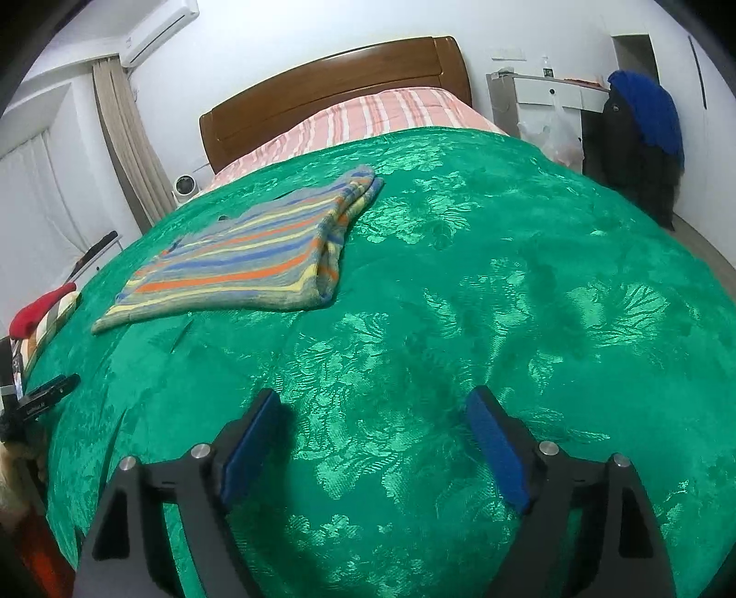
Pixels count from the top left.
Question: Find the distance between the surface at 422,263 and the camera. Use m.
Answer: 0.173 m

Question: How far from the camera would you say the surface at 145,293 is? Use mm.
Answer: 248 mm

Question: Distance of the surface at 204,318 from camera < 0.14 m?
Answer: no

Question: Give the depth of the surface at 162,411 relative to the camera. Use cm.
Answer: 13.3 cm

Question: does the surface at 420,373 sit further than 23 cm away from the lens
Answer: no

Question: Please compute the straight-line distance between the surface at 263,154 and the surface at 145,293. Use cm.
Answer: 146.7 cm

